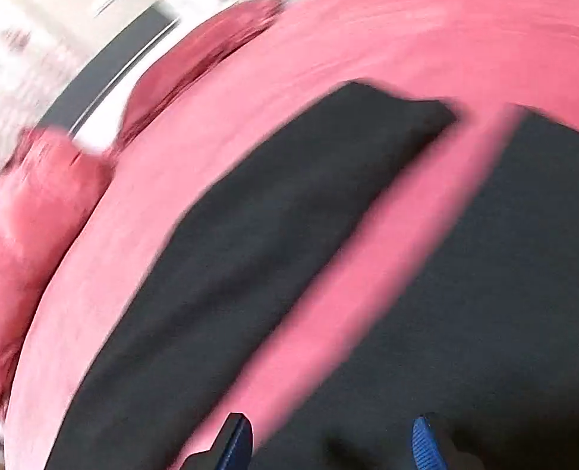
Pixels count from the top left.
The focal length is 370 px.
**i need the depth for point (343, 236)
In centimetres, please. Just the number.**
23.3

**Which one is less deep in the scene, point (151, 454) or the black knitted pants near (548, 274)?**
black knitted pants near (548, 274)

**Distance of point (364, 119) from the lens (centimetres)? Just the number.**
29.1

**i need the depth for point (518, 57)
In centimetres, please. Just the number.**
26.5

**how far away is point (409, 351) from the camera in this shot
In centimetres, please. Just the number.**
15.9

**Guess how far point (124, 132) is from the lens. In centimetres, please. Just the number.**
114.3

